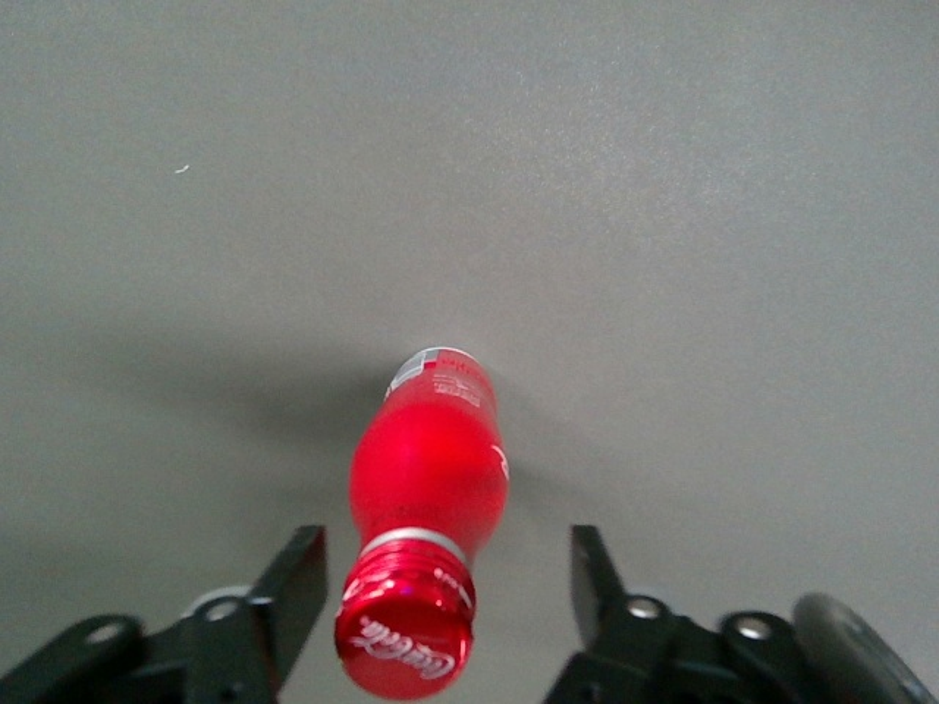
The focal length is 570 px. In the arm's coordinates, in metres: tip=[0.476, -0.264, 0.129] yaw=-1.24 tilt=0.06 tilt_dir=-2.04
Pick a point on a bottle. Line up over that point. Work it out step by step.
Bottle: at (429, 480)
Going straight down, the gripper lands at: (440, 546)
Error right in the image ≈ -0.001 m
Error up in the image ≈ 0.027 m
Image right, in the arm's axes = (cos(yaw), sin(yaw)) = (cos(-1.24), sin(-1.24)) = (0.325, -0.946)
Image up, in the arm's axes = (-sin(yaw), cos(yaw)) = (0.946, 0.325)
Move = error right × image right + error up × image up = -0.001 × (0.325, -0.946) + 0.027 × (0.946, 0.325) = (0.025, 0.010) m
New position = tip + move = (0.476, -0.264) + (0.025, 0.010) = (0.501, -0.254) m
Length of the move = √(0.025² + 0.010²) = 0.027 m
Already lined up (within 0.02 m)? 0.027 ≥ 0.02, so no
